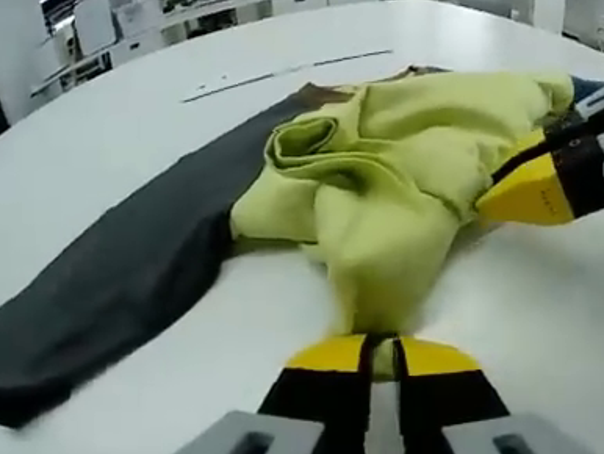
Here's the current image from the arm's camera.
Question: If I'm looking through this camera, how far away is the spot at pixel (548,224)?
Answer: Measured from the camera, the spot at pixel (548,224) is 0.108 m away.

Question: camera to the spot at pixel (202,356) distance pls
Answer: The camera is separated from the spot at pixel (202,356) by 0.134 m.

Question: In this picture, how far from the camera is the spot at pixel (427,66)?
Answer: Looking through the camera, the spot at pixel (427,66) is about 0.337 m away.

